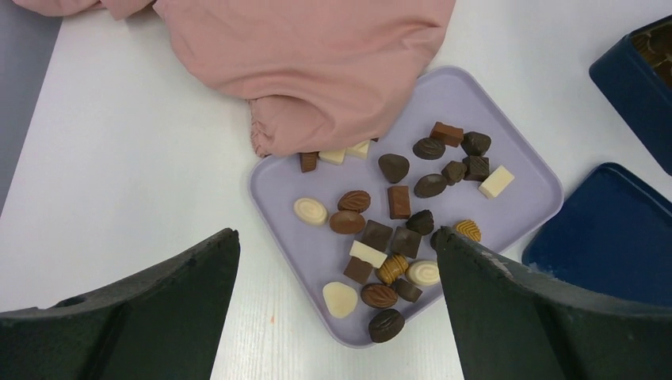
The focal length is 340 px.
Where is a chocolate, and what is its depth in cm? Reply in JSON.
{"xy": [393, 162], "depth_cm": 36.8}
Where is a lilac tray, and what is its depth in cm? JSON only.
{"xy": [451, 100], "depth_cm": 42.3}
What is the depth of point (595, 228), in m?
0.38
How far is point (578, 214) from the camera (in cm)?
38.7
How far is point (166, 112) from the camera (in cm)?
39.7
